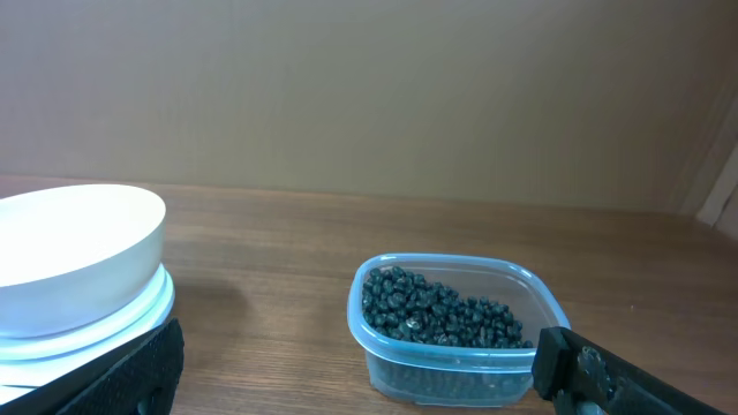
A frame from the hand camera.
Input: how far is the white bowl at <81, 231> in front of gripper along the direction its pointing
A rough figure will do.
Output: Roughly 0.25 m.
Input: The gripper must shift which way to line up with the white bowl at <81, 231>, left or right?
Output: Pretty sure it's left.
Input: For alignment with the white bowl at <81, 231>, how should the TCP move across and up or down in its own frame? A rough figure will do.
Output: You'd move 0.28 m left and 0.10 m down.
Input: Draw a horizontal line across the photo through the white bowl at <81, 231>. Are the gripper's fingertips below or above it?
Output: The gripper's fingertips appear below the white bowl at <81, 231> in the photo.
